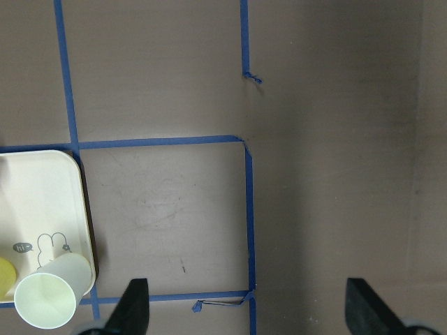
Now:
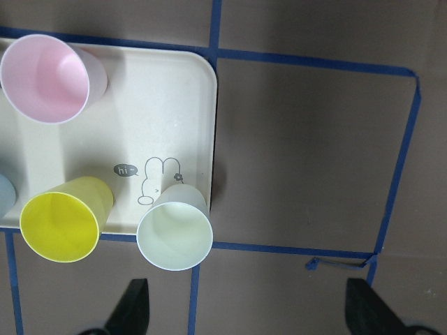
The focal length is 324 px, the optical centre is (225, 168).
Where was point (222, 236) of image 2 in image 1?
[111, 292]
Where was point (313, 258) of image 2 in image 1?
[197, 301]
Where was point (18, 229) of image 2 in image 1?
out of view
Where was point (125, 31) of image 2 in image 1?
[4, 140]
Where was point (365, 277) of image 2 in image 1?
[248, 312]
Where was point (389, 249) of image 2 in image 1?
[262, 285]
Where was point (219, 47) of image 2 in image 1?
[79, 141]
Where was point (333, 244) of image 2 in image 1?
[212, 287]
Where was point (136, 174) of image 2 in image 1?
[31, 249]
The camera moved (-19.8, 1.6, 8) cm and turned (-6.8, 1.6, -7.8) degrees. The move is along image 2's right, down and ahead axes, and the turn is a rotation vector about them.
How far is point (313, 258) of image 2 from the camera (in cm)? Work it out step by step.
Match in image 1: (197, 301)
Lens distortion: small
Without the rotation = (197, 301) rotated by (6.8, -1.6, 7.8) degrees = (175, 253)
Disparity in x = 175 − 313 = -138 px
Pixels from centre = 175 − 225 = -50 px
Depth = (focal length × move right − pixels from centre × move ahead) / disparity = (324 × (-19.8) − (-50) × 8) / (-138) = (-6415.2 − (-400)) / (-138) = -6015.2 / (-138) = 43.6 cm
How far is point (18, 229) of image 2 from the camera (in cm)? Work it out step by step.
Match in image 1: out of view, so can't triangulate
Depth ≈ 41.0 cm
